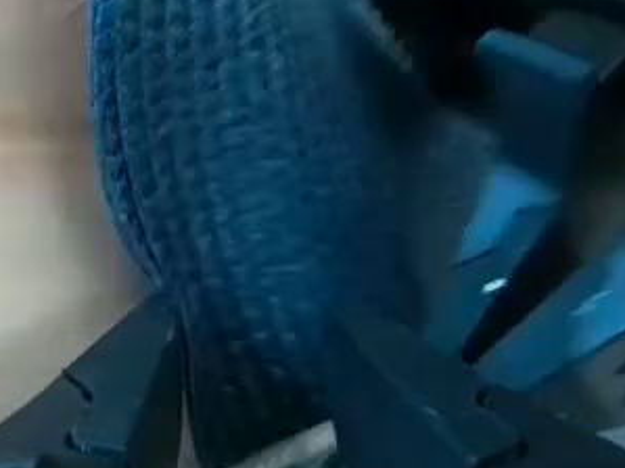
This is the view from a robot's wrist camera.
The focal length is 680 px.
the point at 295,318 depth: 12.9 cm
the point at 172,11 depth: 12.9 cm
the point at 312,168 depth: 14.2 cm
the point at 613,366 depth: 11.2 cm
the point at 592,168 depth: 12.3 cm
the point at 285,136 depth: 13.9 cm
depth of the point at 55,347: 10.4 cm
